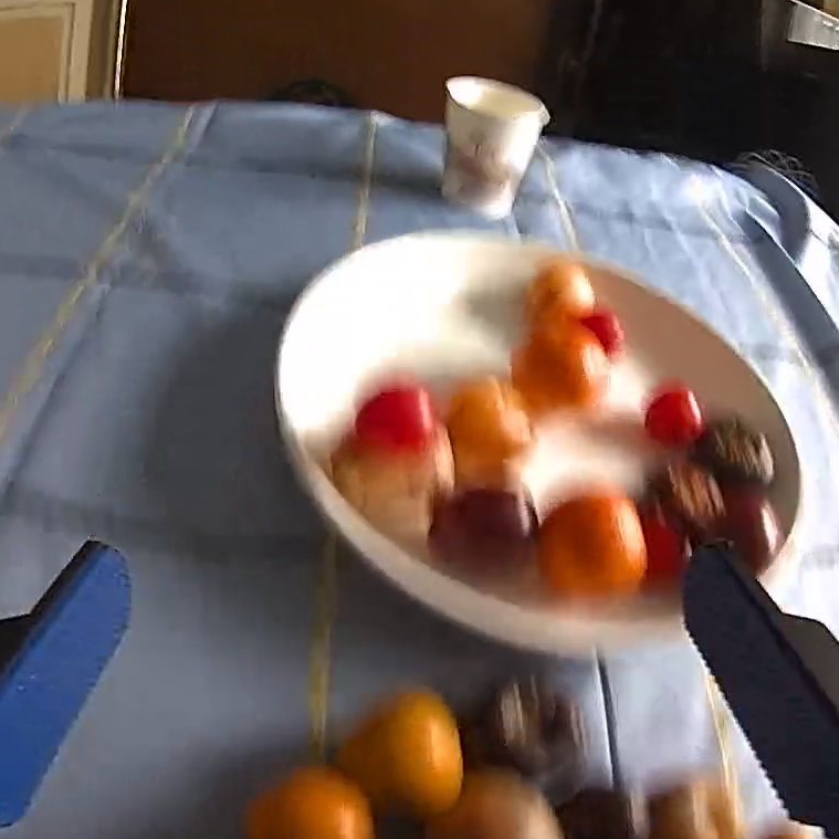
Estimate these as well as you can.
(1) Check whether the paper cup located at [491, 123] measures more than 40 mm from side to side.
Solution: Yes
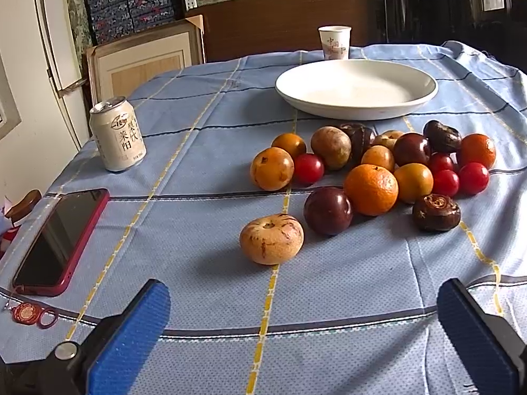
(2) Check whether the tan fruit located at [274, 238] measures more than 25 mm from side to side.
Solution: Yes
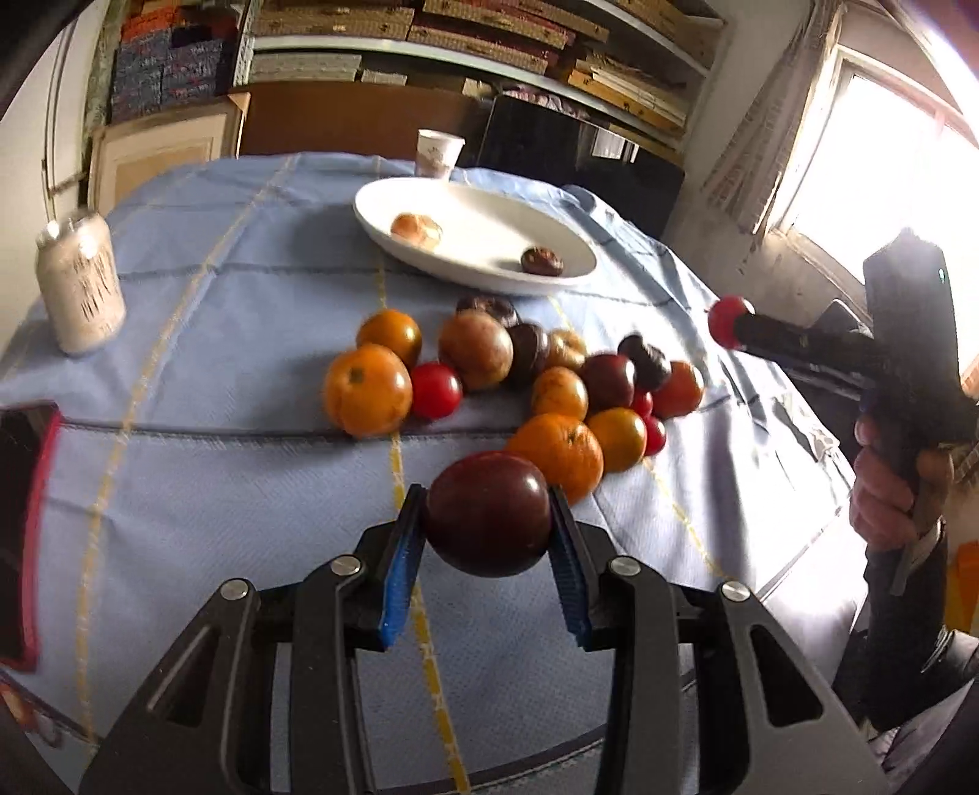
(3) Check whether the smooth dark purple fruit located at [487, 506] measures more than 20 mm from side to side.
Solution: Yes
